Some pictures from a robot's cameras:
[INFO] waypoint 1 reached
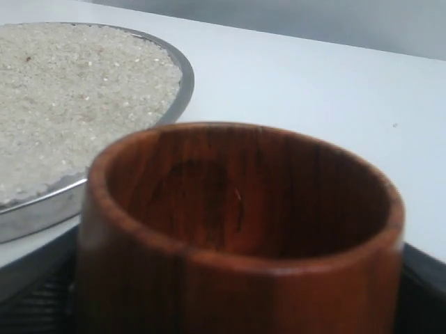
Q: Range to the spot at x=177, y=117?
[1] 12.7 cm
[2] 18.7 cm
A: 2
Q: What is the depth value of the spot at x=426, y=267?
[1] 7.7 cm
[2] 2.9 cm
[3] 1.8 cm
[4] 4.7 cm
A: 1
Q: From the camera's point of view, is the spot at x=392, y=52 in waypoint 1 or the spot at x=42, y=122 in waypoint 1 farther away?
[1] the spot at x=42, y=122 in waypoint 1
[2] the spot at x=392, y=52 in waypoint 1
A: 2
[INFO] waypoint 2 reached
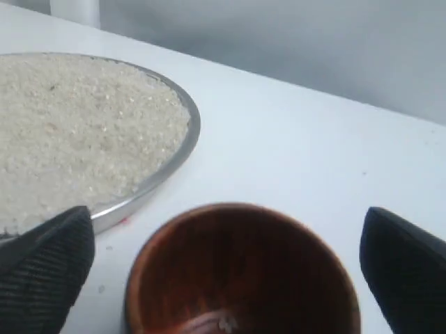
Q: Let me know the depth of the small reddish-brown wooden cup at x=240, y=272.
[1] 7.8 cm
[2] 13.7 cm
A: 2
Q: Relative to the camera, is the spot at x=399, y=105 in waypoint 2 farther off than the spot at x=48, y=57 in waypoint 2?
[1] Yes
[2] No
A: 1
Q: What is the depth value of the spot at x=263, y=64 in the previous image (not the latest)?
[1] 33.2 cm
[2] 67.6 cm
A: 1
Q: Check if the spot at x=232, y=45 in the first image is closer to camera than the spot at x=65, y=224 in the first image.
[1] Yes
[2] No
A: 2
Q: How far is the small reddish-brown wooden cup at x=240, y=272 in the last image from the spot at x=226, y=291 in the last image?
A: 1.1 cm.
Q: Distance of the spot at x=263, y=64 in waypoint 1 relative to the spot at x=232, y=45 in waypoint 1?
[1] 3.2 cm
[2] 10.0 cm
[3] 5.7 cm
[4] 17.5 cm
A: 3
